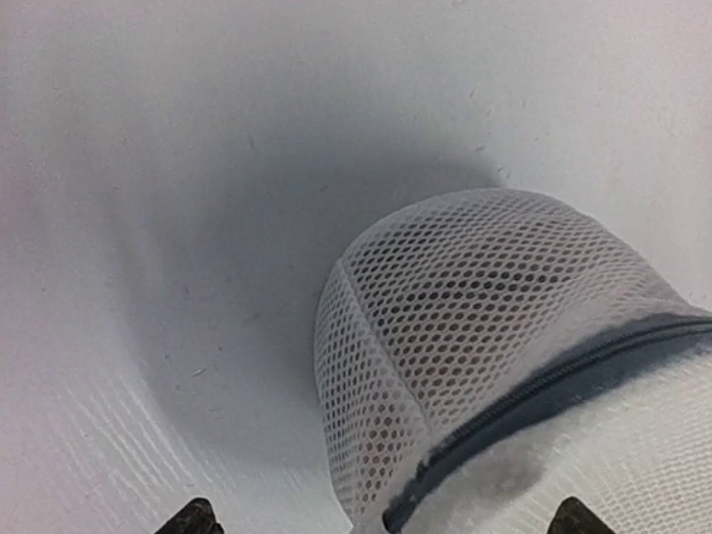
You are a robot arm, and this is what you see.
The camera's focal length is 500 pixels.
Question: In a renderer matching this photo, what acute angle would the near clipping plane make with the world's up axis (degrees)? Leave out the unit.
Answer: 62

